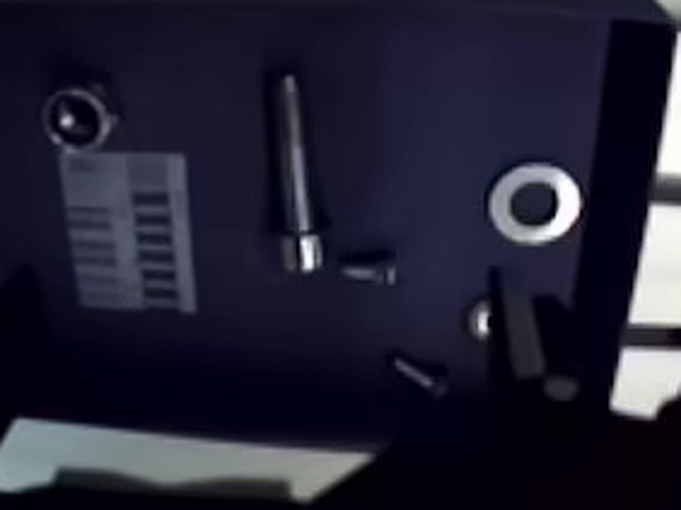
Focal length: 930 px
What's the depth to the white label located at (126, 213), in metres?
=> 0.244 m.
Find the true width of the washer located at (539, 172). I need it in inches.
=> 0.9 in.
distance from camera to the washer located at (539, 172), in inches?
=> 9.3 in.
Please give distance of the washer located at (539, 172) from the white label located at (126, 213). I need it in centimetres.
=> 11.1 cm.
